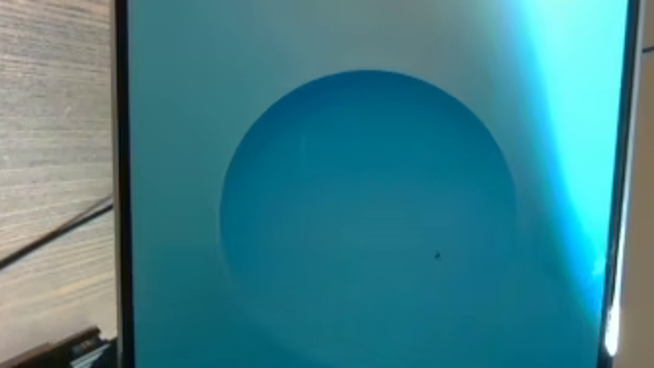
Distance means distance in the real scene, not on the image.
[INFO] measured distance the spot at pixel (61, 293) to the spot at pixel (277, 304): 41.7cm
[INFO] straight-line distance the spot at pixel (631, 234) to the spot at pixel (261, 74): 78.5cm
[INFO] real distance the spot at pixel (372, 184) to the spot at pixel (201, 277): 2.7cm
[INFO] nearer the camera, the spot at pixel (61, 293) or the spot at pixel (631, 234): the spot at pixel (61, 293)
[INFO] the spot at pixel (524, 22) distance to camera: 8.1cm
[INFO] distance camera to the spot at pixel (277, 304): 8.7cm
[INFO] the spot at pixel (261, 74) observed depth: 8.3cm
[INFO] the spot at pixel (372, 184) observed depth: 8.5cm
